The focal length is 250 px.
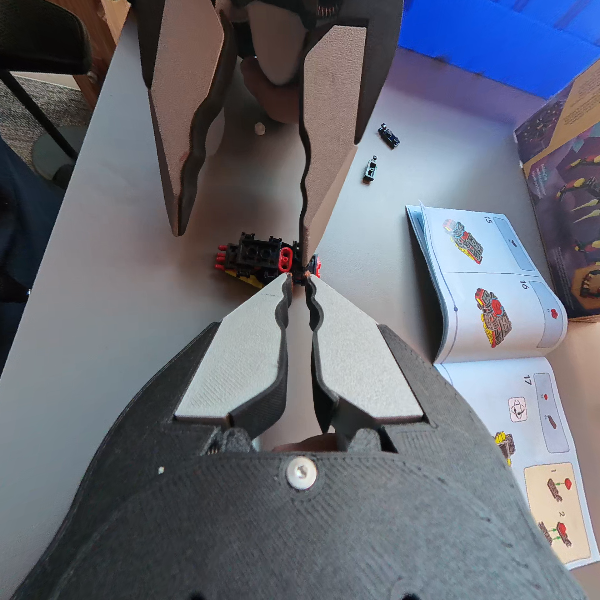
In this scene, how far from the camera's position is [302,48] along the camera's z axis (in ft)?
0.410

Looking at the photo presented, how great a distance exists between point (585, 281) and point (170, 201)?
1.002 ft

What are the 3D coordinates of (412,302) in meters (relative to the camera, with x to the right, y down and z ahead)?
(0.084, 0.002, 0.188)

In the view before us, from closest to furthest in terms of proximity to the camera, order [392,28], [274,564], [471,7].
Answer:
1. [274,564]
2. [392,28]
3. [471,7]

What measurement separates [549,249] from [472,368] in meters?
0.145

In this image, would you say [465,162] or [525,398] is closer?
[525,398]

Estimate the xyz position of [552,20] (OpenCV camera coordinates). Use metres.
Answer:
(0.223, -0.247, 0.222)

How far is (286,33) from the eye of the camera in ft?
0.399

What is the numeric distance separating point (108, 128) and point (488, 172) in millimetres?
317

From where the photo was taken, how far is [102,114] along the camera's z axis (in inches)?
6.72

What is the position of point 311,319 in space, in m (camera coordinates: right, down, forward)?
(0.005, 0.009, 0.117)

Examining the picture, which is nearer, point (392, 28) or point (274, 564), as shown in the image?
point (274, 564)

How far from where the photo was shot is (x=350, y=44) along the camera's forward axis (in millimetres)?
104

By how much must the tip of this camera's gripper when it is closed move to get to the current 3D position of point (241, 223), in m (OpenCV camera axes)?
(-0.040, -0.039, 0.021)

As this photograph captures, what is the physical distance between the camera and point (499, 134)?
0.257 meters

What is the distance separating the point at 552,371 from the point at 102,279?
0.324 meters

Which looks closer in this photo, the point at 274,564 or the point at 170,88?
the point at 274,564

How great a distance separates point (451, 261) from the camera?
0.614 feet

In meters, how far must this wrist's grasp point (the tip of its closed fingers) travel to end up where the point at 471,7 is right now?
0.292

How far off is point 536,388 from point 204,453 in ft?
0.791

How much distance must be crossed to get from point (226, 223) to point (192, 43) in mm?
87

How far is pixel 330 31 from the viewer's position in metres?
0.102

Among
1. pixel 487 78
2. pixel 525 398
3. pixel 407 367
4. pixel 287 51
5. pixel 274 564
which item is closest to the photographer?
pixel 274 564

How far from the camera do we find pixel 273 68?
135 mm

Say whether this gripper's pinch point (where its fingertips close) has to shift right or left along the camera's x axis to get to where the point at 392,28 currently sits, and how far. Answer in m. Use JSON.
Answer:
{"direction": "right", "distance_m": 0.038}

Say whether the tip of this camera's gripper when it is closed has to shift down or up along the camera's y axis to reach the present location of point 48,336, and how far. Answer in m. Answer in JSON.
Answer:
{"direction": "down", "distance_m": 0.034}

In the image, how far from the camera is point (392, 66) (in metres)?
0.247
